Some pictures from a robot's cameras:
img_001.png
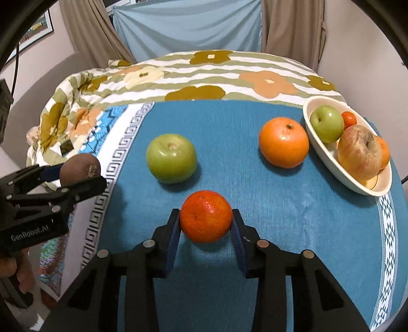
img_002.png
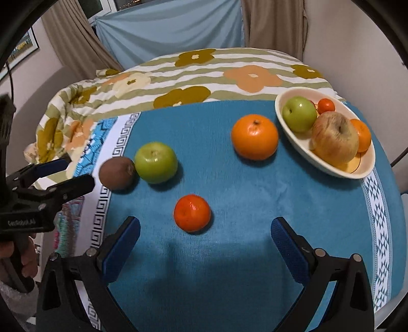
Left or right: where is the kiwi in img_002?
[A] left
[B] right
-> [A]
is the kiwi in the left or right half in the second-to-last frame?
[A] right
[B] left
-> [B]
